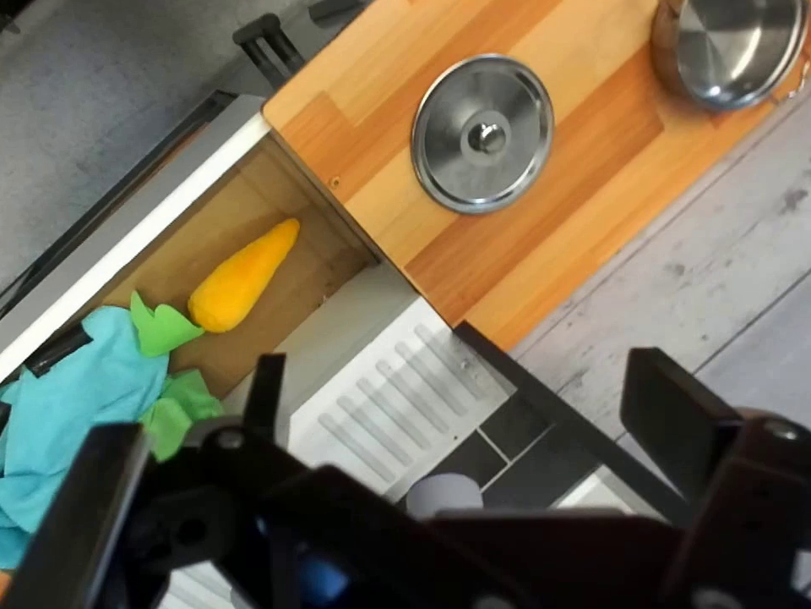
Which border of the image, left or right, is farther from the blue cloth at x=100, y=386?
Right
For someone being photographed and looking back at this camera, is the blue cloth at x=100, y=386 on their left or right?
Right
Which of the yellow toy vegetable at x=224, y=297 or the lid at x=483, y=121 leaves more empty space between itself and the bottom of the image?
The lid
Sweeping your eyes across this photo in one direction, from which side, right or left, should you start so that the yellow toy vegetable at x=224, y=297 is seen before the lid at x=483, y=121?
Left
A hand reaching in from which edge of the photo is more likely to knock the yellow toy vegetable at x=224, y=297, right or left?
Left
